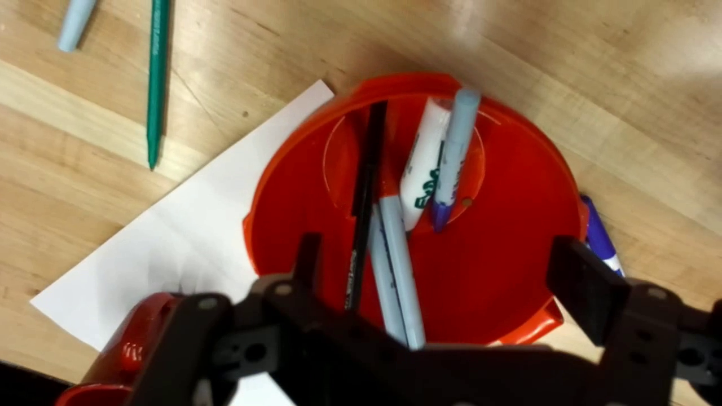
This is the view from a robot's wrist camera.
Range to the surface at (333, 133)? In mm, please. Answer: Maybe 228 mm.
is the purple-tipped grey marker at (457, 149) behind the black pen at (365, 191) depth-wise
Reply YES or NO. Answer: NO
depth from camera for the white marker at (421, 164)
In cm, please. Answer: Approximately 18.6 cm.
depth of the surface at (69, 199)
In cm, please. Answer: About 26.9 cm from the camera.
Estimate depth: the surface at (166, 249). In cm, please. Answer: The camera is 28.5 cm from the surface at (166, 249).
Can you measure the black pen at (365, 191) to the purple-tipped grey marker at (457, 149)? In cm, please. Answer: The distance is about 6.0 cm.
